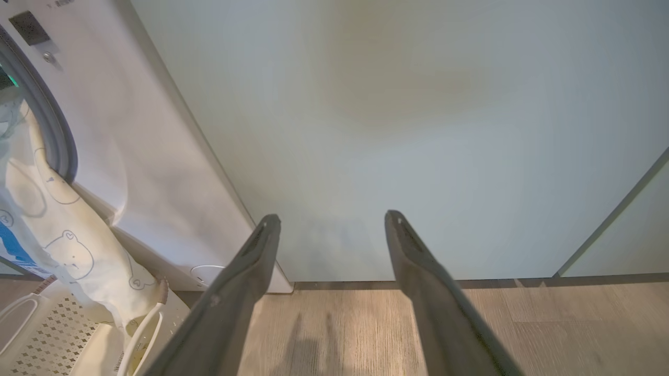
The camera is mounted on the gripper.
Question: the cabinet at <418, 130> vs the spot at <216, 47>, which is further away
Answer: The cabinet at <418, 130>.

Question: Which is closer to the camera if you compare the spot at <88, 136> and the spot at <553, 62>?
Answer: The spot at <553, 62>.

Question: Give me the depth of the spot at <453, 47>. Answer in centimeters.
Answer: Around 16cm.

